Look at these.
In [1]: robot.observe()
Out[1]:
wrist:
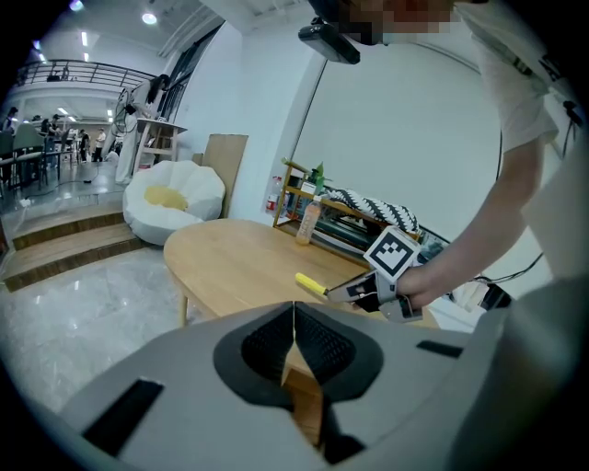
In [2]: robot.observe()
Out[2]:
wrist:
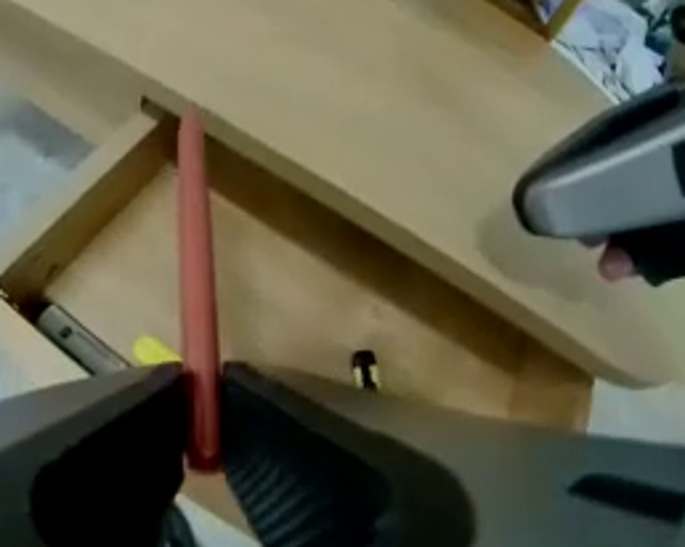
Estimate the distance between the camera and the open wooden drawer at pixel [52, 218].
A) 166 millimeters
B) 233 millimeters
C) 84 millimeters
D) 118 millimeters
A)
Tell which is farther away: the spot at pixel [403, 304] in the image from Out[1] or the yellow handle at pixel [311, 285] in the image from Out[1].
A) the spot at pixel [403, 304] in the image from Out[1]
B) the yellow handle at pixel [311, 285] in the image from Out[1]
B)
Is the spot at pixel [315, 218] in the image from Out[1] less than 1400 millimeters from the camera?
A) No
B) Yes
B)
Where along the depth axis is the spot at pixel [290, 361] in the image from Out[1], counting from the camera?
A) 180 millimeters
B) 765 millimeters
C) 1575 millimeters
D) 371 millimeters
A)
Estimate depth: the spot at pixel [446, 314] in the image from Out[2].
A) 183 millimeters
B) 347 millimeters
B)
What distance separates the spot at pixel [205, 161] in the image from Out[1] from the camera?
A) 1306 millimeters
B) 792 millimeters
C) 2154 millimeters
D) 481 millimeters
A)
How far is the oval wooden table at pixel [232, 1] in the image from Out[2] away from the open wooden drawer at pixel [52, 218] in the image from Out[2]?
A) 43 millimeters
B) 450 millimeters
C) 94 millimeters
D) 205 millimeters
D)
